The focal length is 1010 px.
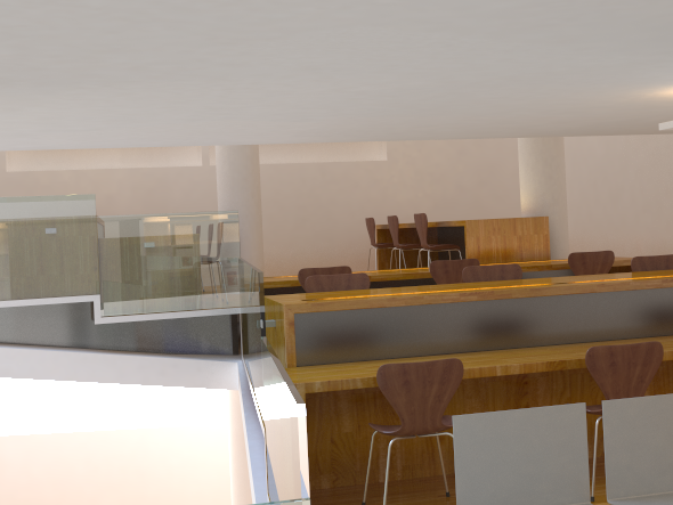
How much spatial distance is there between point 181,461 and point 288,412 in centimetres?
864

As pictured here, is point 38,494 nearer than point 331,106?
No

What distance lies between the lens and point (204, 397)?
11874 mm

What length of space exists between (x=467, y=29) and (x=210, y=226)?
267 inches

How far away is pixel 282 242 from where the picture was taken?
11.9 metres

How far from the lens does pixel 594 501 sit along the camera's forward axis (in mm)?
4527

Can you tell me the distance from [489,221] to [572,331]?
3.29 meters

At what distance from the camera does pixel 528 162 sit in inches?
362

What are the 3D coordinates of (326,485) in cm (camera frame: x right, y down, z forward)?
(-5, 115, 504)

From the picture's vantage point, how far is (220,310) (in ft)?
26.5

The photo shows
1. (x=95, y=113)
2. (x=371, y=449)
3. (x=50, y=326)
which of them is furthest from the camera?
(x=50, y=326)

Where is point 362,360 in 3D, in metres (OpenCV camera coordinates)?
(0.13, 0.55, 5.12)

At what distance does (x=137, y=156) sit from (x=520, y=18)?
1077 cm

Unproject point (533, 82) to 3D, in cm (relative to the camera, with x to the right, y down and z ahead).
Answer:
(39, -33, 197)

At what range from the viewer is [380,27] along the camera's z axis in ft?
4.46

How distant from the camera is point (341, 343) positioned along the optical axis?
5.10m

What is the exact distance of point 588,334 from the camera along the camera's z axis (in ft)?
17.6

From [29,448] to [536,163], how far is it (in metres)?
6.37

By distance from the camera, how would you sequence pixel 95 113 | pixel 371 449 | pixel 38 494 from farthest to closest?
pixel 38 494 → pixel 371 449 → pixel 95 113

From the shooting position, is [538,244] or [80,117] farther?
[538,244]

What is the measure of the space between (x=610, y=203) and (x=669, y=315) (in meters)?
6.02

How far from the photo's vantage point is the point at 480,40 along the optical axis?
58.3 inches

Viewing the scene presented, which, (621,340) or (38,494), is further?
(38,494)
